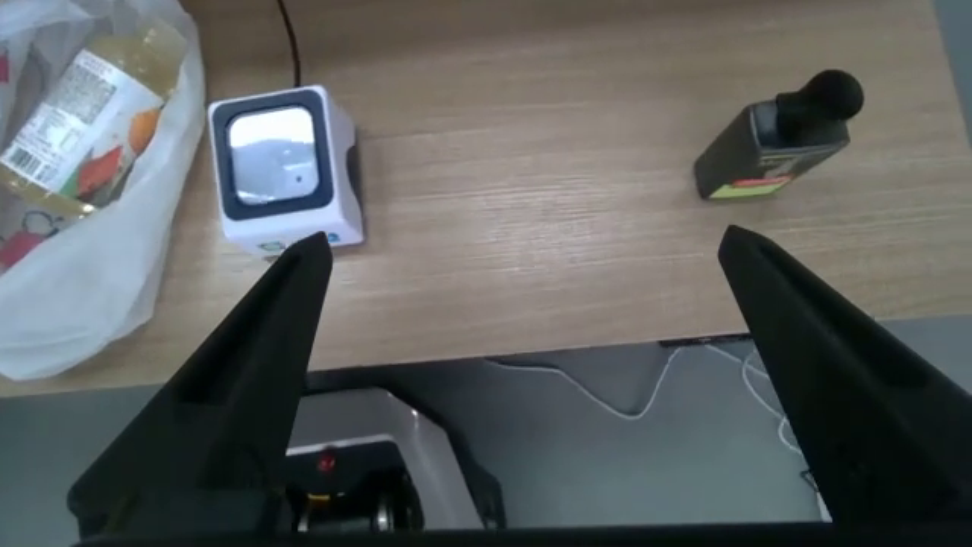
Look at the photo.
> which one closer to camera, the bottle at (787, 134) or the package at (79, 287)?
Looks like the bottle.
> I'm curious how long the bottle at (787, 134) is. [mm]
Best guess, 134 mm.
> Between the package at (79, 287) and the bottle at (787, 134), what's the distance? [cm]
roughly 49.5 cm
